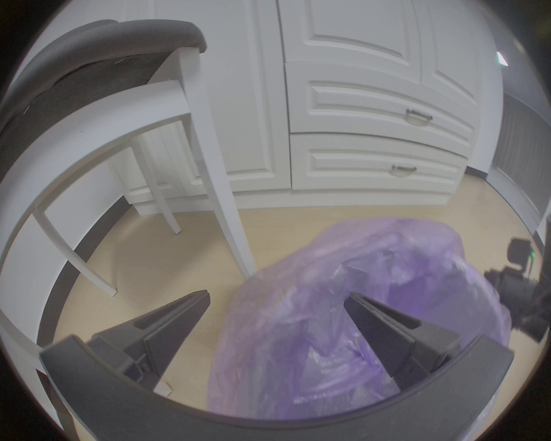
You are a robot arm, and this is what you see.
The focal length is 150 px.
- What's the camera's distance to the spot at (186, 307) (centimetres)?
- 6.7 cm.
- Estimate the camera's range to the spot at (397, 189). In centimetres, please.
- 45.1 cm.
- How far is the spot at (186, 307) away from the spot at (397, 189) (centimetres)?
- 65.7 cm.
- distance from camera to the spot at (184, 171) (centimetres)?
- 45.4 cm.
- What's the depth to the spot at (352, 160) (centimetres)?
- 40.6 cm.
